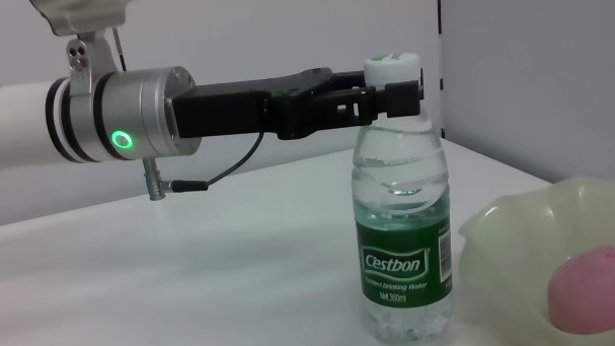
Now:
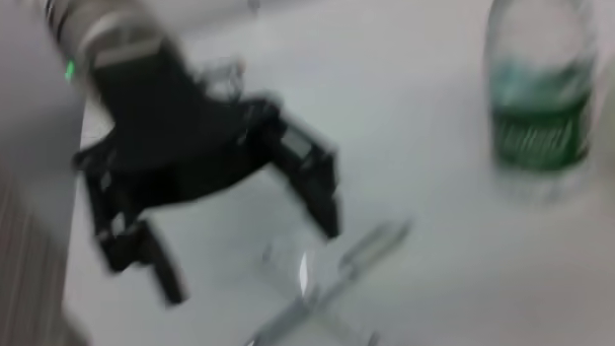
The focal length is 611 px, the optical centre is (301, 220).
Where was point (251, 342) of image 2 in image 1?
out of view
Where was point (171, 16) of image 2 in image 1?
[64, 196]
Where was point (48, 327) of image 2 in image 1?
out of view
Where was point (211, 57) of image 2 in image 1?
[98, 231]
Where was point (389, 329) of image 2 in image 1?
out of view
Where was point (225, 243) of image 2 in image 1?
out of view
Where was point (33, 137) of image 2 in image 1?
out of view
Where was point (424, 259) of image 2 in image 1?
out of view
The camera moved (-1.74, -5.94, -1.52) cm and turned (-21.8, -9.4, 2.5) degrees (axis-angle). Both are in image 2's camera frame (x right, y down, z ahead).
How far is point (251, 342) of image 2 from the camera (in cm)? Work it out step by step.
In image 1: out of view, so can't triangulate
Estimated depth ≈ 37.7 cm
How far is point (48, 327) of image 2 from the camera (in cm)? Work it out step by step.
In image 1: out of view, so can't triangulate
Estimated depth ≈ 142.3 cm
